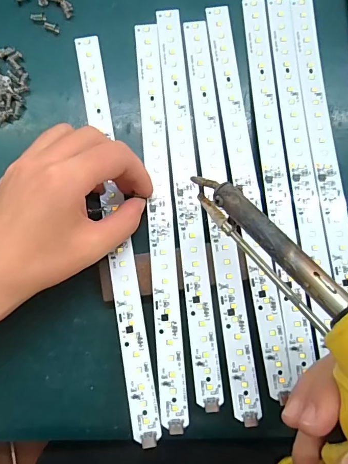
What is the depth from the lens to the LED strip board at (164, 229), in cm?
26.1
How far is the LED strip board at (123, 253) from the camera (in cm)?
25.9
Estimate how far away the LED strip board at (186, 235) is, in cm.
26.4
